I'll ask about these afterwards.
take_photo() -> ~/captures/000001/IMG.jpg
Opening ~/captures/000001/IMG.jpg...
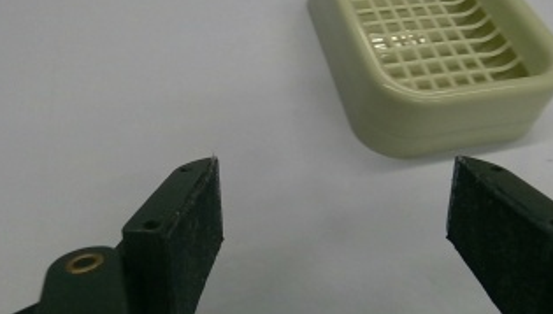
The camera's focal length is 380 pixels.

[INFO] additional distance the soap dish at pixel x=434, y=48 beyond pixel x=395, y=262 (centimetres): 3.6
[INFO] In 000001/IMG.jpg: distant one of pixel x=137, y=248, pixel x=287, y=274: pixel x=287, y=274
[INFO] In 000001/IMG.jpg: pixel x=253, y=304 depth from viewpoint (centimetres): 12.4
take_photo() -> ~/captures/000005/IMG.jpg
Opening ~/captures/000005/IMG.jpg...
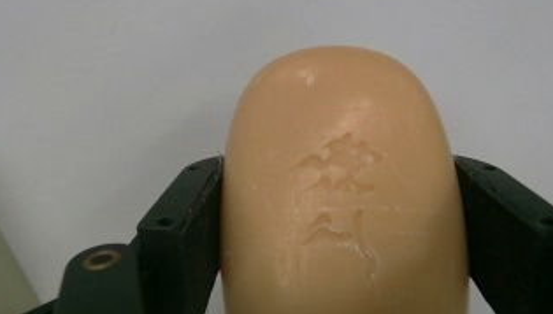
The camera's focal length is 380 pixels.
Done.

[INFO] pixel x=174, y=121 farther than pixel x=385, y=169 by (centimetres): 9.9
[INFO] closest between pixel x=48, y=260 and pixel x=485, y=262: pixel x=485, y=262
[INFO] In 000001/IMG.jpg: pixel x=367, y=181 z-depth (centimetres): 14.9
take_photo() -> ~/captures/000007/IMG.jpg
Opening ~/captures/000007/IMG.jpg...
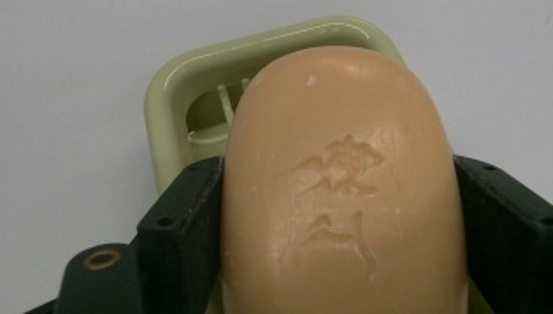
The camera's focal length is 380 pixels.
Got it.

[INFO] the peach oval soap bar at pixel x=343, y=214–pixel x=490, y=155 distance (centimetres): 9.7
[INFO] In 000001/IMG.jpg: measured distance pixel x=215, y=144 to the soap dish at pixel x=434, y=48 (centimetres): 10.5
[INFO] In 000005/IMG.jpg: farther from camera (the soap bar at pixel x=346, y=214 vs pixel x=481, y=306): pixel x=481, y=306
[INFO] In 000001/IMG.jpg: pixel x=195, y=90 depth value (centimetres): 17.6
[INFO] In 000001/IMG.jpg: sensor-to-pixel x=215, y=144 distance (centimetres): 15.9
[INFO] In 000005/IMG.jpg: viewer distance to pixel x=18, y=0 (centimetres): 21.3
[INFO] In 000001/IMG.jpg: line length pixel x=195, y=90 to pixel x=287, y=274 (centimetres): 9.4
